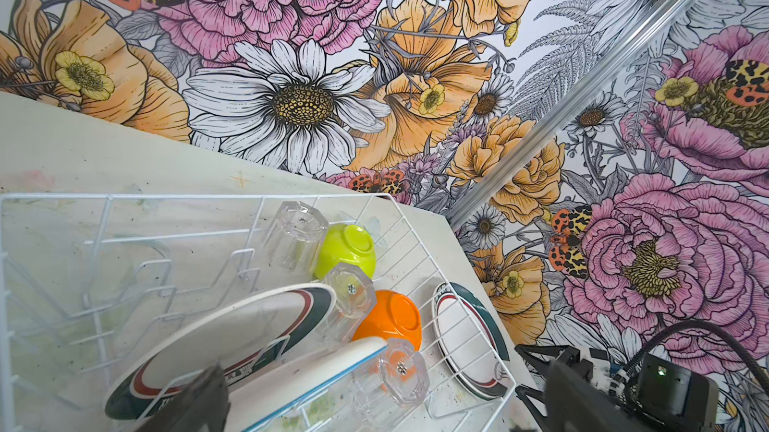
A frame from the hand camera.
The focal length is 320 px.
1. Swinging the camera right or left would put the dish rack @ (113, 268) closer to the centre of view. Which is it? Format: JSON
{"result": "left"}
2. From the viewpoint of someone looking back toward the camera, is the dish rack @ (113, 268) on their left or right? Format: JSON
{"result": "right"}
